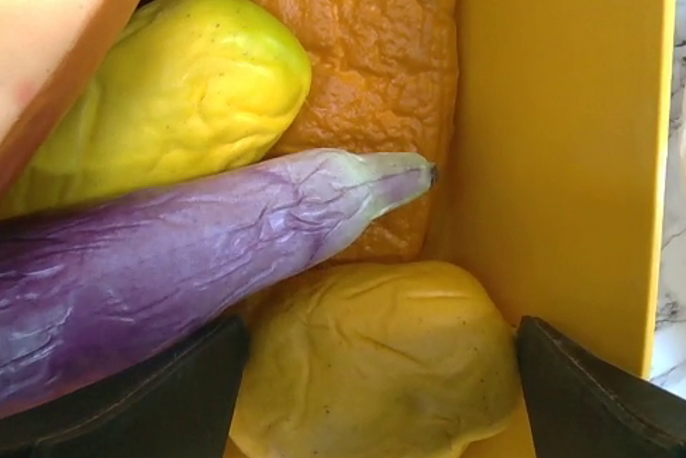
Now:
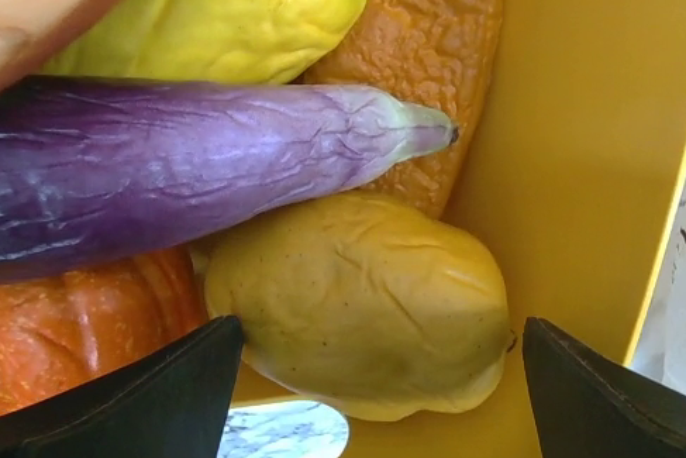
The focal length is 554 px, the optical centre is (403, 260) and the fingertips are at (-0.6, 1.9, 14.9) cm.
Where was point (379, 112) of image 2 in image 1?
[333, 173]
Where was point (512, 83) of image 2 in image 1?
[478, 134]
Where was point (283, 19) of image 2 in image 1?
[210, 111]
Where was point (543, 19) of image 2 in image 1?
[497, 71]
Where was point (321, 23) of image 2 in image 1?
[257, 108]
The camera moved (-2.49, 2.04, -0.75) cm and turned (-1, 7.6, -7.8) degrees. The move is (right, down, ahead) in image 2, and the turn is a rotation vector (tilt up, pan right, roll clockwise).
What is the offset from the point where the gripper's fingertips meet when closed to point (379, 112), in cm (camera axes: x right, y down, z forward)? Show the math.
Same point in image 1: (333, 173)
Lens distortion: small
With the camera's turn undone = (333, 173) rotated by (1, -7.6, 7.8) degrees = (270, 147)
Parallax in x = 270 - 379 = -109 px
Pixels from centre = 270 - 403 = -133 px
Depth = (focal length × move right - pixels from centre × move ahead) / parallax = (554 × (-2.49) - (-133) × (-0.75)) / (-109) = (-1379.46 - 99.75) / (-109) = -1479.21 / (-109) = 13.6 cm
Right of the camera = (x - centre x) × depth / focal length = (379 - 403) × 13.6 / 554 = -0.6 cm
Down from the camera = (y - centre y) × depth / focal length = (112 - 260) × 13.6 / 554 = -3.6 cm
From the fingertips = (right, down, depth) - fingertips = (-0.6, -3.6, 13.6) - (-0.6, 1.9, 14.9) = (0.0, -5.5, -1.3) cm
Would the fingertips close on that exact spot? no
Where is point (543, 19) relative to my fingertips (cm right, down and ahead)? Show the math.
Same point in image 1: (497, 71)
Lens distortion: small
With the camera's turn undone = (497, 71) rotated by (1, -7.6, 7.8) degrees = (448, 73)
Parallax in x = 448 - 543 = -95 px
Pixels from centre = 448 - 403 = 45 px
Depth = (focal length × move right - pixels from centre × move ahead) / parallax = (554 × (-2.49) - 45 × (-0.75)) / (-95) = (-1379.46 - (-33.75)) / (-95) = -1345.71 / (-95) = 14.2 cm
Right of the camera = (x - centre x) × depth / focal length = (543 - 403) × 14.2 / 554 = 3.6 cm
Down from the camera = (y - centre y) × depth / focal length = (19 - 260) × 14.2 / 554 = -6.2 cm
From the fingertips = (right, down, depth) - fingertips = (3.6, -6.2, 14.2) - (-0.6, 1.9, 14.9) = (4.2, -8.1, -0.7) cm
Would the fingertips close on that exact spot? no
